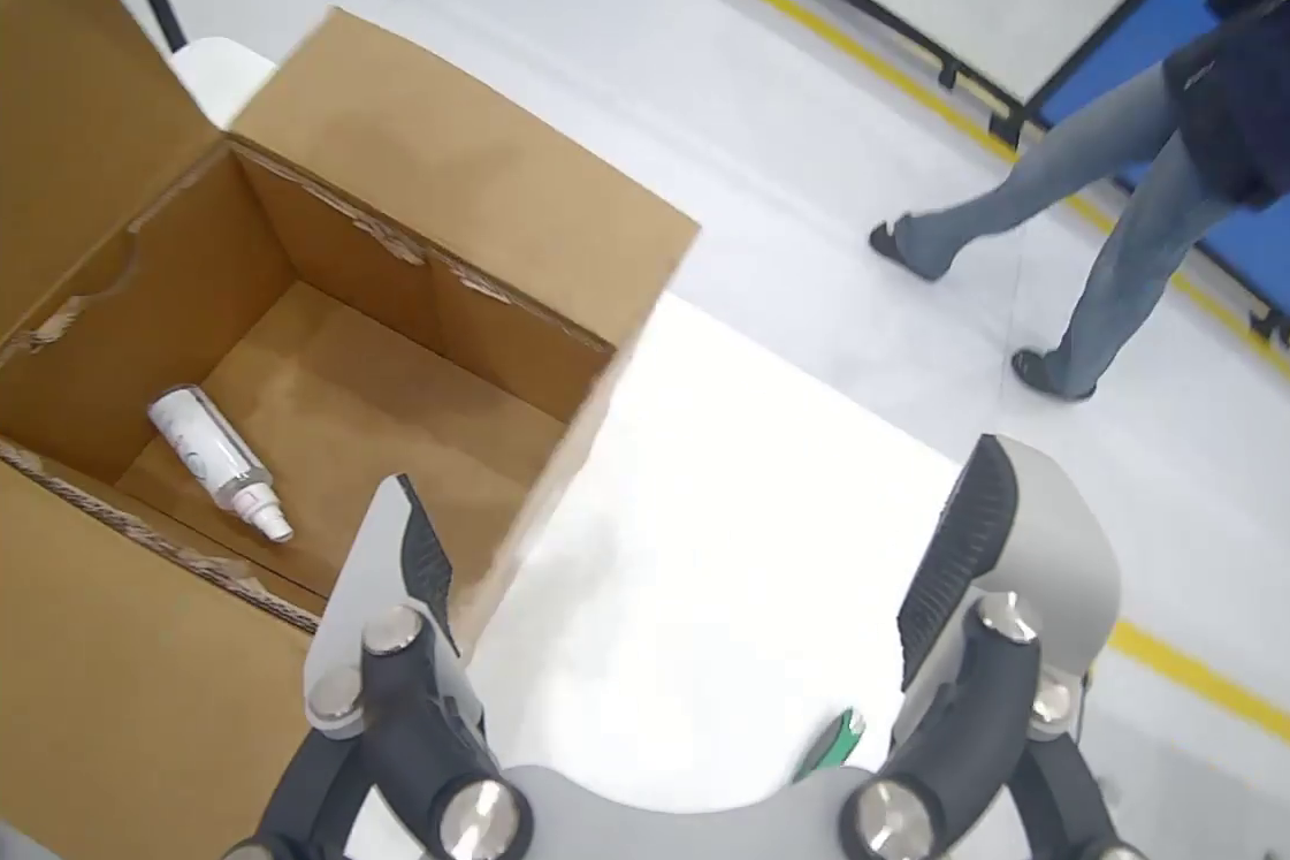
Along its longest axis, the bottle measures 141 mm.
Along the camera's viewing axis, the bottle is 390 mm out.
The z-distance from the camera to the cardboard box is 415 mm.
